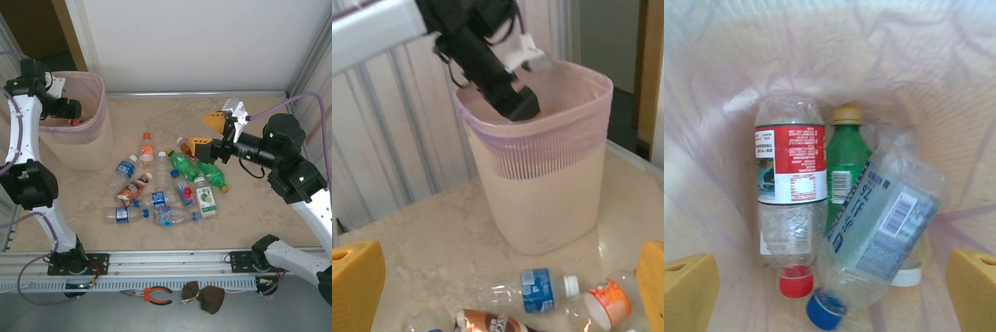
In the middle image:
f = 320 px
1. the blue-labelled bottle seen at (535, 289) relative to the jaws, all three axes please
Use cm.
3.7 centimetres right, then 35.4 centimetres down, then 26.8 centimetres forward
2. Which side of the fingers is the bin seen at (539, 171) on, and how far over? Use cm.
4.3 centimetres right
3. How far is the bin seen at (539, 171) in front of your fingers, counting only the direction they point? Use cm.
35.9 centimetres
